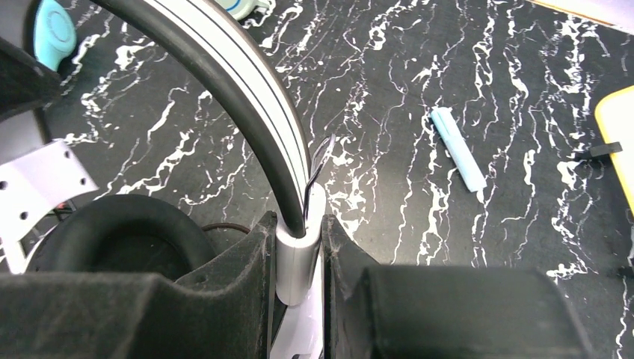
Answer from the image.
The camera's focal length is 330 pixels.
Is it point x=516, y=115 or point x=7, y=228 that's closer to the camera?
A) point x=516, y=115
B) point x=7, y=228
B
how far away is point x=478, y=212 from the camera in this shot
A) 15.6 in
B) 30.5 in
A
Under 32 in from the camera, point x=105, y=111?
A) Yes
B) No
A
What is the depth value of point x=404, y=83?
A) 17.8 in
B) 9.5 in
A
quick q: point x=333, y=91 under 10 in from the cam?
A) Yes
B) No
B
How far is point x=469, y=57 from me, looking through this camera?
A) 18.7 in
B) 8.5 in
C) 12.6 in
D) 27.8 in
A
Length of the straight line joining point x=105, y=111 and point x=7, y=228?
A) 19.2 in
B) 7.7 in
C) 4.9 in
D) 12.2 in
D
